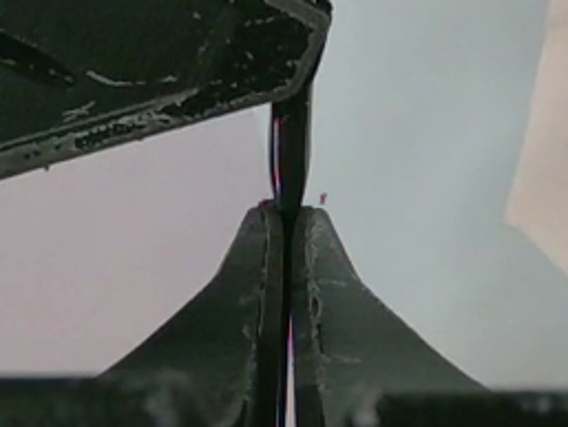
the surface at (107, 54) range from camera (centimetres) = 11.9
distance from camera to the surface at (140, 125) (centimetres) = 12.1
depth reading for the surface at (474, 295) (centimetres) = 50.1
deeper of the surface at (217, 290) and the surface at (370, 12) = surface at (370, 12)
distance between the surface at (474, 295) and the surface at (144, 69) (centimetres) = 40.8
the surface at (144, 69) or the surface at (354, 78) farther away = surface at (354, 78)
